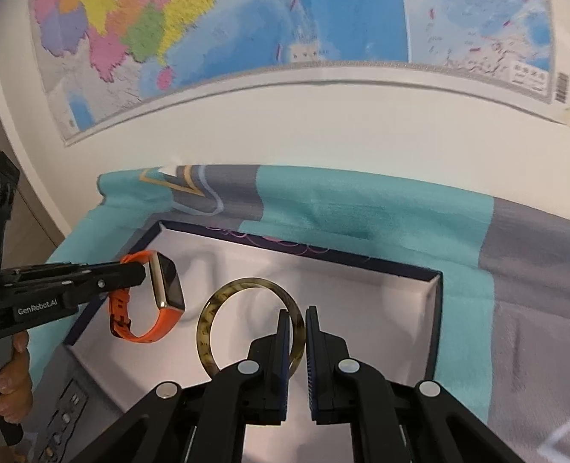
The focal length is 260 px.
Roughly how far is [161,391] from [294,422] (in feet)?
0.39

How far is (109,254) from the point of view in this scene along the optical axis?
0.31 meters

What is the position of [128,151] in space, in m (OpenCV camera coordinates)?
(-0.286, -0.152, 0.401)

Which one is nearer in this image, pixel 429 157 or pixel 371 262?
pixel 371 262

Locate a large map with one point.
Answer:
(251, 13)

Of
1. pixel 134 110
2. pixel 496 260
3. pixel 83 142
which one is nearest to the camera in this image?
pixel 496 260

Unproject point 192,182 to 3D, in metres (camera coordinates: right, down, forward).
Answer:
(-0.128, -0.069, 0.346)

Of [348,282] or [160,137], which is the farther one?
[160,137]

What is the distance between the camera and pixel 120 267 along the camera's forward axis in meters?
0.16

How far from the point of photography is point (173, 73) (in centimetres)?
26.0

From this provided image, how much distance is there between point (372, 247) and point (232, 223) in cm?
16.6

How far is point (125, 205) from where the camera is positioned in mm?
423

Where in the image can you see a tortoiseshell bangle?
(209, 324)

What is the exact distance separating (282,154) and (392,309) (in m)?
0.20

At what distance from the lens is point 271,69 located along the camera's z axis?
221 mm

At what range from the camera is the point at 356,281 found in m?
0.21

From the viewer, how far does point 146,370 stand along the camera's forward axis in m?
0.18

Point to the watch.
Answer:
[166,290]

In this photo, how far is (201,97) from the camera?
275mm

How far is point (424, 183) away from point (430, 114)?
6.8 cm
